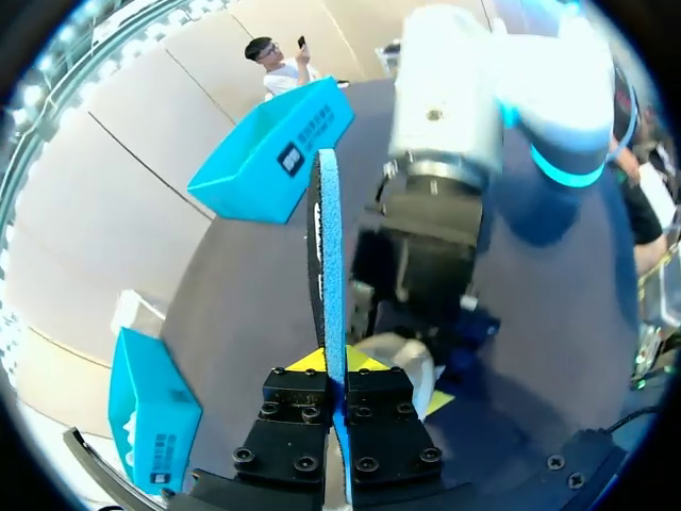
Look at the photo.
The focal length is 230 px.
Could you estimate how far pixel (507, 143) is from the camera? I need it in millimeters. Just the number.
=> 283
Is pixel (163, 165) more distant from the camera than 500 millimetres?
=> yep
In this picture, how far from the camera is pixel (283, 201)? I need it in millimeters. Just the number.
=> 404
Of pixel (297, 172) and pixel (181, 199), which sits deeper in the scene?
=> pixel (181, 199)
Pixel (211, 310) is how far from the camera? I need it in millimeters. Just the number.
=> 414
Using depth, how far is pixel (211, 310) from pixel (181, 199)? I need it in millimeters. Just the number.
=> 1347
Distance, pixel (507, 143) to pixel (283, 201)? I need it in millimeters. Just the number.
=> 441
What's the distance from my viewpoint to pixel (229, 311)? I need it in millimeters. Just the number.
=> 386
